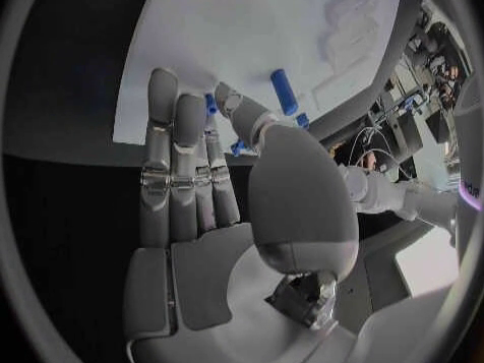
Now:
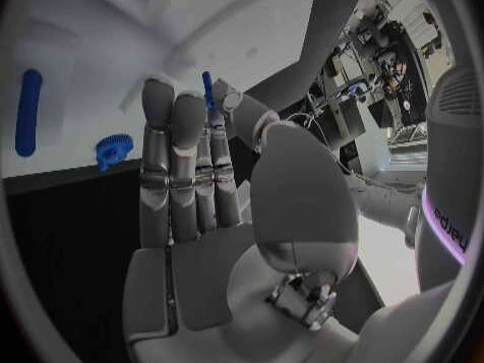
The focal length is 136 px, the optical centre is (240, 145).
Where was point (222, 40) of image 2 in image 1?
[343, 79]
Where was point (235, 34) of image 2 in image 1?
[349, 76]
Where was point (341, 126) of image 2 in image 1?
[399, 141]
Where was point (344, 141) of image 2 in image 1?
[403, 157]
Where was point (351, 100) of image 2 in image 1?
[408, 113]
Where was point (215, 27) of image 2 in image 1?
[343, 73]
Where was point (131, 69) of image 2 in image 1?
[303, 88]
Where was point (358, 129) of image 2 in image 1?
[416, 144]
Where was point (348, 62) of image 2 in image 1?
[402, 73]
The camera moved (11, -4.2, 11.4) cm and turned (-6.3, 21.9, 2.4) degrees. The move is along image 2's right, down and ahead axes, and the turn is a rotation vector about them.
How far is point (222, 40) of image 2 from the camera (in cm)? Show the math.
Match in image 1: (343, 79)
Lens distortion: too large to triangulate
Depth by eye ~ 11.1 cm
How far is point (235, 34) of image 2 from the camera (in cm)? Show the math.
Match in image 1: (349, 76)
Lens distortion: too large to triangulate
Depth by eye ~ 11.1 cm
